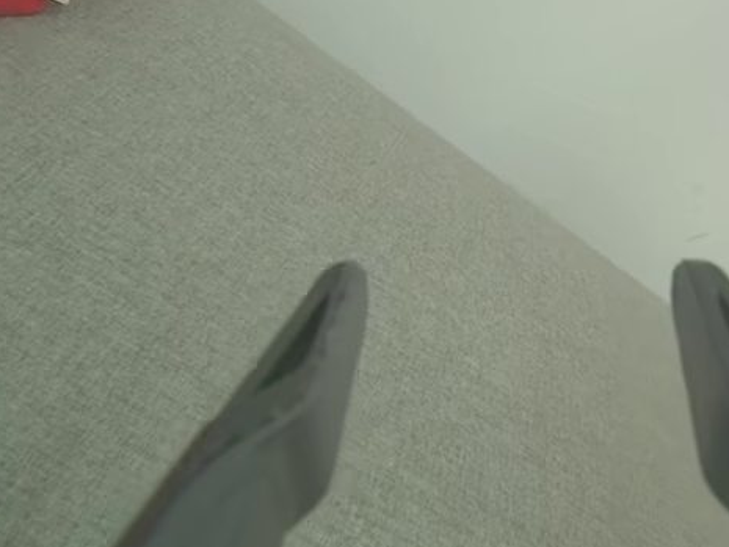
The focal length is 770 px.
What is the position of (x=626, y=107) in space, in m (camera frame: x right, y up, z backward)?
(0.211, 0.135, -0.584)

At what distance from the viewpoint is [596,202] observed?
0.631 m

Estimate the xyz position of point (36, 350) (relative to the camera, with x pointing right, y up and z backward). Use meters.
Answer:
(-0.084, -0.020, -0.216)

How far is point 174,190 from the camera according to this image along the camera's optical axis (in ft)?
0.926

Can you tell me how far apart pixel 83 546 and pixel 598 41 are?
20.05 inches

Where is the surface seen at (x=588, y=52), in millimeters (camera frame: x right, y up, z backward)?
(175, 173, -569)

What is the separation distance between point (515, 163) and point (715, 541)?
1.255ft

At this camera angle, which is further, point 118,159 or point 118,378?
point 118,159

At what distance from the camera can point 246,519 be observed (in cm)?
7.3

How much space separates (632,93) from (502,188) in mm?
193

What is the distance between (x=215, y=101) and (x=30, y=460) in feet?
0.602

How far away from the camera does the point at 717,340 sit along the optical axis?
8.4 centimetres

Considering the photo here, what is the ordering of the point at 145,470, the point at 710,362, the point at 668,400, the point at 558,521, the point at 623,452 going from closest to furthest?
the point at 710,362 → the point at 145,470 → the point at 558,521 → the point at 623,452 → the point at 668,400

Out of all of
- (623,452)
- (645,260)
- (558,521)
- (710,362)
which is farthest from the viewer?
(645,260)

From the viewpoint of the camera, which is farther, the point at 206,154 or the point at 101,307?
the point at 206,154

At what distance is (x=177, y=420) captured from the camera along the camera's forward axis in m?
0.222

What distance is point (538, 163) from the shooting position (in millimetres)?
625

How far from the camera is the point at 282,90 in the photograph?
0.376 meters

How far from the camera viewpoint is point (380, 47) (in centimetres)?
60.4

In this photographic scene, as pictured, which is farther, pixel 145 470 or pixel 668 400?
pixel 668 400

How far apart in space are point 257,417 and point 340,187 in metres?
0.265

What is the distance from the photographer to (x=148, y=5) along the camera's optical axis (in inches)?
14.40

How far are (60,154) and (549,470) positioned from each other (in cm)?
20.4
